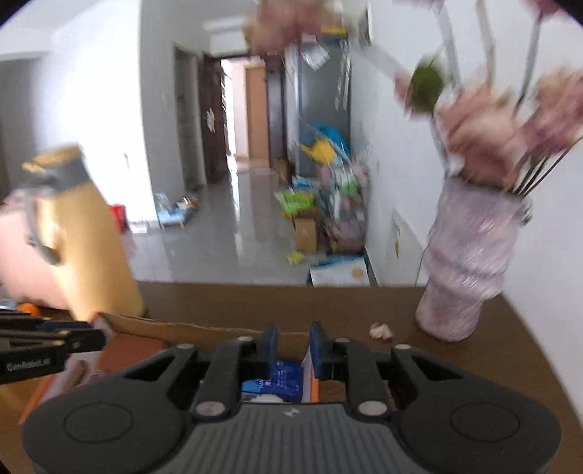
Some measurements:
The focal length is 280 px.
(1) Is point (309, 261) at less than 1 metre from the camera? (yes/no)
Solution: No
(2) Measure how far point (420, 185) and point (162, 279) are from each other.
Solution: 1.82 metres
(3) In this picture, how far from the camera is point (162, 279)?
Solution: 1.91 metres
(4) How far does the camera sit from point (138, 83)?
Solution: 2.03 metres
(5) Depth estimate for point (420, 185), please.
Solution: 1.01 metres
(6) How far off is point (149, 169) from whoever took this picture?
Solution: 2.46 metres
(7) Could you tell me how far apart point (190, 210) and point (138, 83) really are?
Solution: 1.53 metres
(8) How much depth separates point (338, 220) from point (190, 210)?
Solution: 0.98 metres
